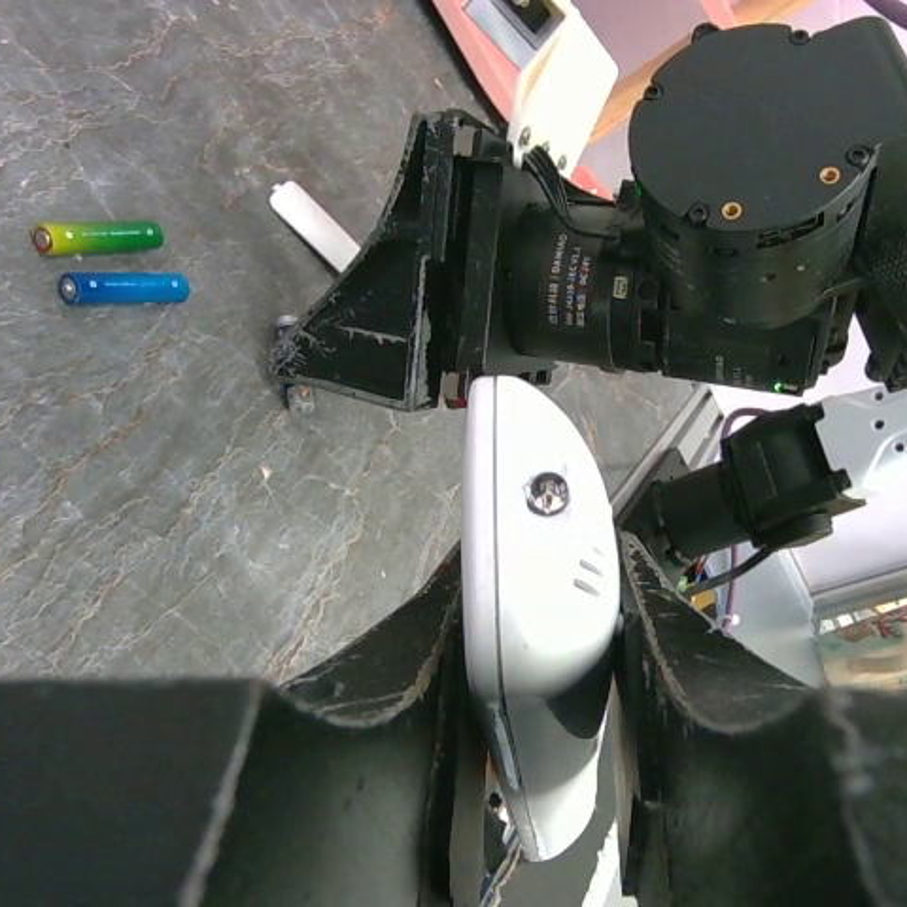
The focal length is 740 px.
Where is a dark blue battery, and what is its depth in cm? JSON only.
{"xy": [80, 288], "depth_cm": 23.8}
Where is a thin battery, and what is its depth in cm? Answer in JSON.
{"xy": [101, 237], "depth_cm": 25.0}
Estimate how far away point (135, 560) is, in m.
0.230
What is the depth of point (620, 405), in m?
0.609
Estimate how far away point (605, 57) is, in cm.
27.7
